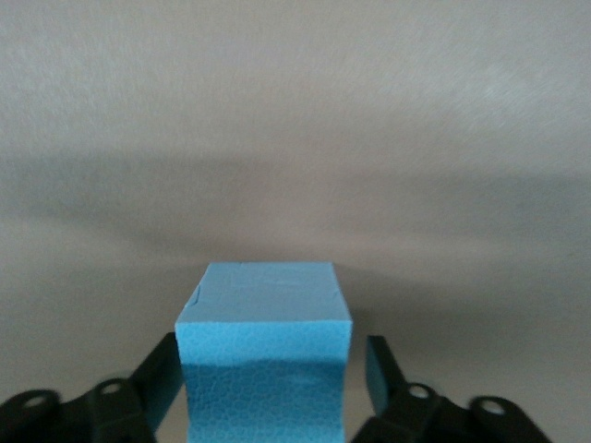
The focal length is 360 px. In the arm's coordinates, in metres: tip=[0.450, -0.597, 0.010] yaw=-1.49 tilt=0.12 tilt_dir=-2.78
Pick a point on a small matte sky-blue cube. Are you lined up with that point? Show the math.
Small matte sky-blue cube: at (265, 356)
Spot straight below the gripper: (275, 360)
Error right in the picture ~ -0.001 m
Error up in the picture ~ 0.026 m
Picture right, in the arm's axes = (cos(yaw), sin(yaw)) = (cos(-1.49), sin(-1.49)) = (0.081, -0.997)
Picture up, in the arm's axes = (-sin(yaw), cos(yaw)) = (0.997, 0.081)
Move = error right * picture right + error up * picture up = -0.001 * (0.081, -0.997) + 0.026 * (0.997, 0.081) = (0.026, 0.003) m
Target = tip + move = (0.450, -0.597) + (0.026, 0.003) = (0.476, -0.594) m
Distance to move = sqrt(0.026**2 + 0.003**2) = 0.026 m
Lined up (within 0.02 m)? 0.026 >= 0.02, so no
